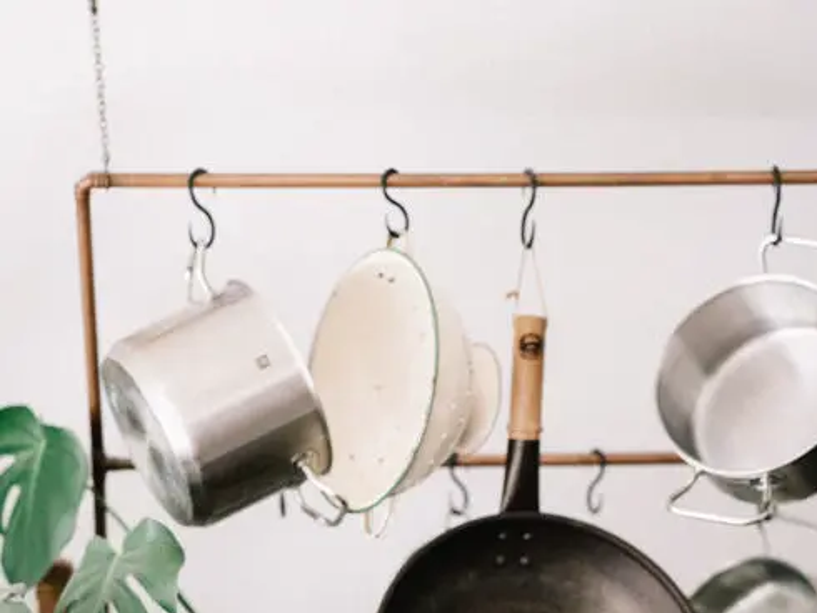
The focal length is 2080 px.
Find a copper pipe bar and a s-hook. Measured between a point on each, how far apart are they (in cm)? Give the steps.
Copper pipe bar: pixel (517, 177), depth ≈ 187.9 cm
S-hook: pixel (202, 210), depth ≈ 182.2 cm
Gap in the image plane ≈ 27.9 cm
Depth gap = 187.9 − 182.2 = 5.7 cm
Total distance = √(gap in the image plane² + depth gap²) = √(27.9² + 5.7²) = 28.5 cm
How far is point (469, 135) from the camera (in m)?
2.226
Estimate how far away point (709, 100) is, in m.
2.225
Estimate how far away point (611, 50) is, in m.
2.211
